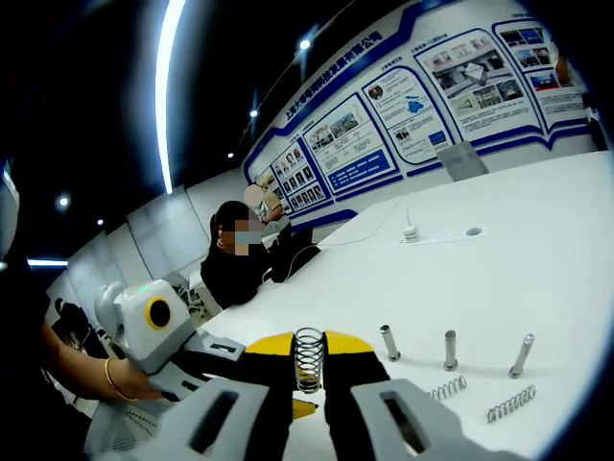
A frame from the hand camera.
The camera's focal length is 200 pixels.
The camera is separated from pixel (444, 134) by 1.5 meters.
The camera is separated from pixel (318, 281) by 0.6 meters.
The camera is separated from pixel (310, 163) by 3.0 meters.
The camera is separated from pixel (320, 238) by 3.9 meters.
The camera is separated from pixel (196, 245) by 4.1 meters.
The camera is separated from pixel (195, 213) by 4.1 meters.
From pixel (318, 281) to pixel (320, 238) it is 3.3 meters.
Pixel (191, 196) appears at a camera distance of 4.1 meters.
